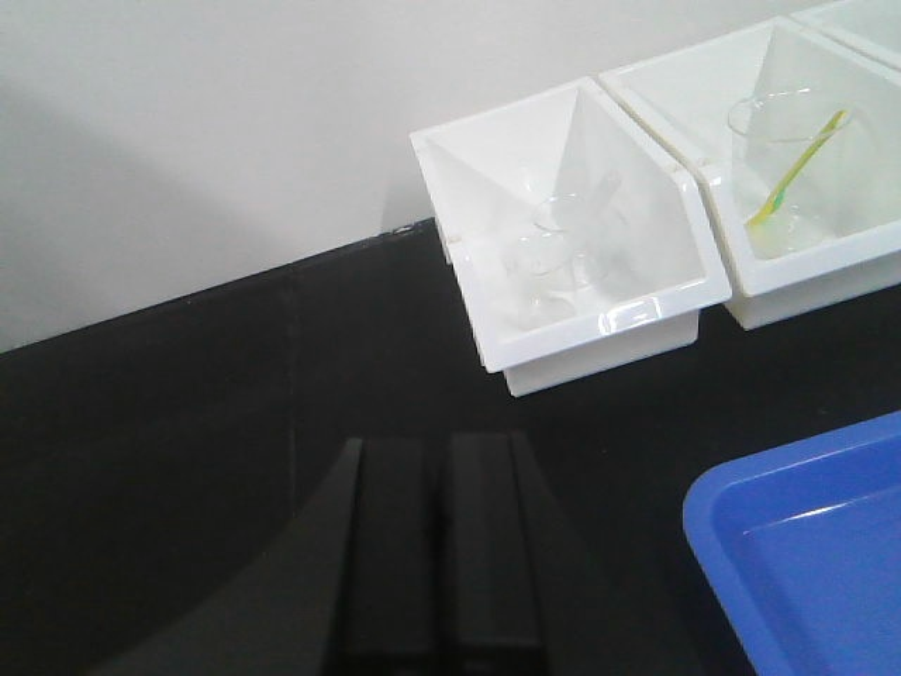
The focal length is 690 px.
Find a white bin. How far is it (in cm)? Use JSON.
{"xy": [496, 165], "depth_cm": 59.4}
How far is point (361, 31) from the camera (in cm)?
57.8
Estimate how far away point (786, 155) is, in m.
0.46
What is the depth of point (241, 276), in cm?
69.8
